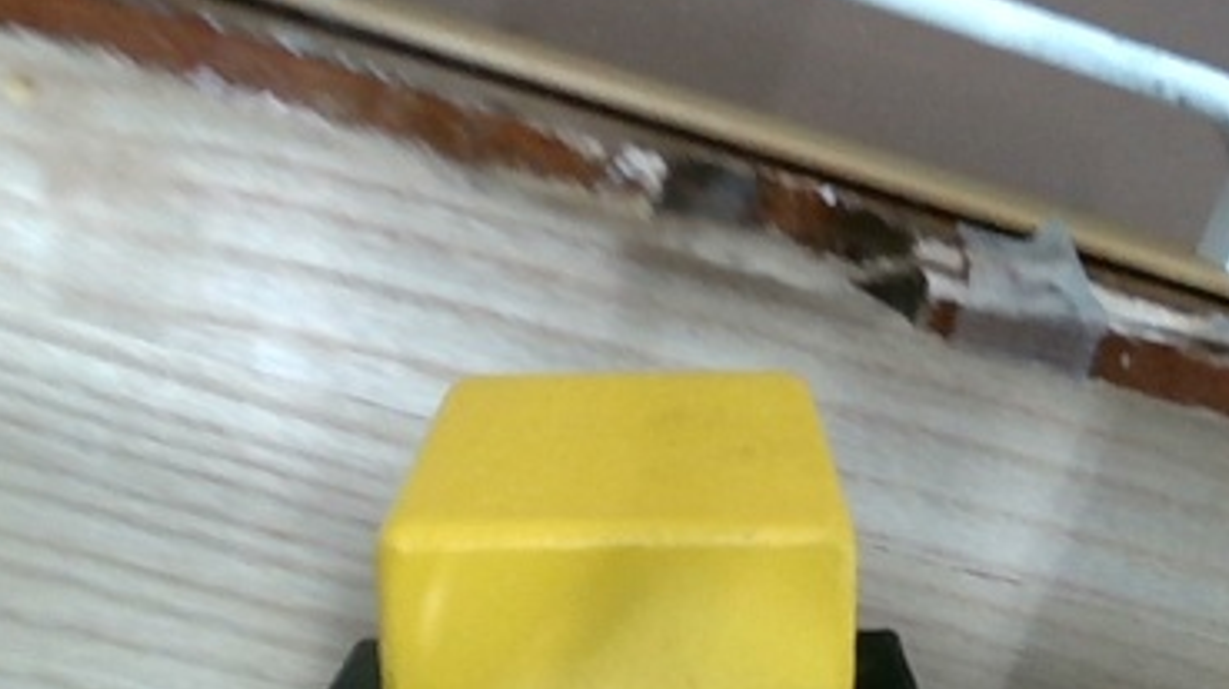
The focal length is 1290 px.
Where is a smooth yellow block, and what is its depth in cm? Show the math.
Pixel: (617, 560)
Edge pixels: (384, 660), (851, 653)
Apparent size = √((851 - 384)² + (660 - 653)²) = 467 px
Actual size ≈ 4.9 cm
Distance = focal length × actual size / apparent size = 1290 × 4.9 / 467 = 13.5 cm
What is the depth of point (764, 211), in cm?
18.0
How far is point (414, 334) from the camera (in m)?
0.237
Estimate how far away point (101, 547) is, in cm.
24.6
